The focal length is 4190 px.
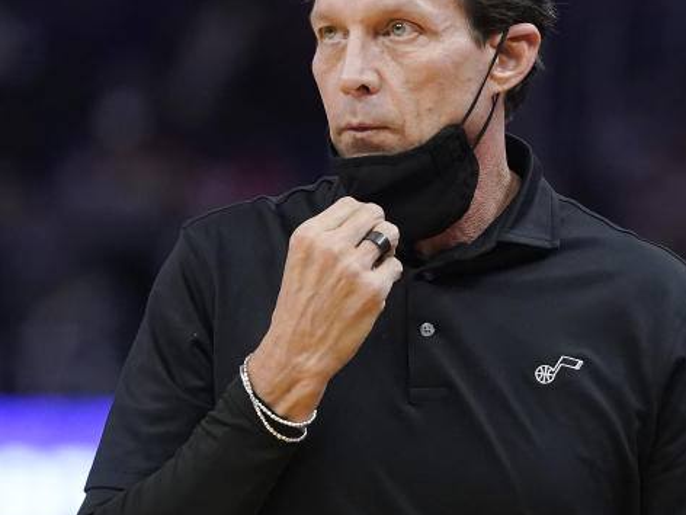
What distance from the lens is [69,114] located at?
23.5 meters

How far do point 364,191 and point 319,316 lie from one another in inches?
16.3

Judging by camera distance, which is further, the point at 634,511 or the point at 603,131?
the point at 603,131

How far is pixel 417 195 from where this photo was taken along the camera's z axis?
5.15m

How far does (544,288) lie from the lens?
5.28m

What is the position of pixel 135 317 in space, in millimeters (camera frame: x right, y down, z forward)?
(-1000, 291, 20269)

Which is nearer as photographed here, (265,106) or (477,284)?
(477,284)

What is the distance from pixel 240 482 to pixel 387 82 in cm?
64

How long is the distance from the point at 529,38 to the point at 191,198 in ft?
55.6

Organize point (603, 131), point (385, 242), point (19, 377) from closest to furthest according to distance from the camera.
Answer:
1. point (385, 242)
2. point (19, 377)
3. point (603, 131)

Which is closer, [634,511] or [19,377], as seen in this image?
[634,511]

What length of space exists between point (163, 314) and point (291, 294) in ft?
1.83

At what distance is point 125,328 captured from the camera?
20050mm

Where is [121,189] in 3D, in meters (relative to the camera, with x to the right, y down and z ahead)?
(-1.17, -0.36, 22.14)

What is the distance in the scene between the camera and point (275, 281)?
5.20 metres

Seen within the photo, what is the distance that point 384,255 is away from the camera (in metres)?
4.82

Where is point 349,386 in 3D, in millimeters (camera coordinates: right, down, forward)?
(8, 156, 5089)

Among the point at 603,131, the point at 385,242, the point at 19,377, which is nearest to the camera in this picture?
the point at 385,242

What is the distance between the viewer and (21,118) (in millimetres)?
23231

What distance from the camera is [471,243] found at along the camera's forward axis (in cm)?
532

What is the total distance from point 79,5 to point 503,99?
62.8 ft

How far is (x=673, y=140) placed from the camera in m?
23.0

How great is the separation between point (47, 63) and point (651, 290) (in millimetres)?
18897
